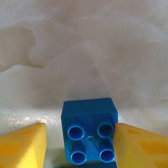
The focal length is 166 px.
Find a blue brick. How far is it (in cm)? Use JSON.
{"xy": [89, 127], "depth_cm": 9.3}
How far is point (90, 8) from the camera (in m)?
0.096
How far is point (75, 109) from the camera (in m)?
0.098
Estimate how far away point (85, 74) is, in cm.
10.5
